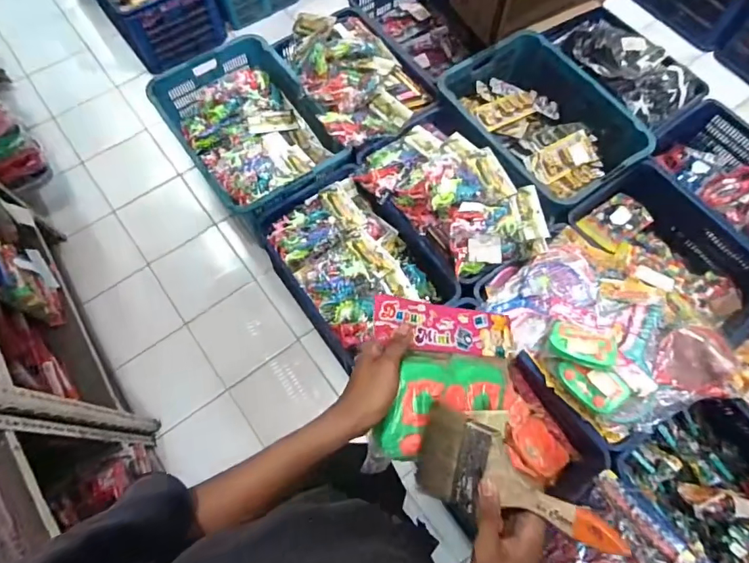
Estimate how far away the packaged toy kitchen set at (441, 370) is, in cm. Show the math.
Edge pixels: (379, 295), (379, 472)
Actual size: about 22.4 cm
Size in pixels = 472 - 295 = 177 px
Focal length: about 460 px
Distance = focal length * actual size / size in pixels = 460 * 22.4 / 177 = 58.2 cm
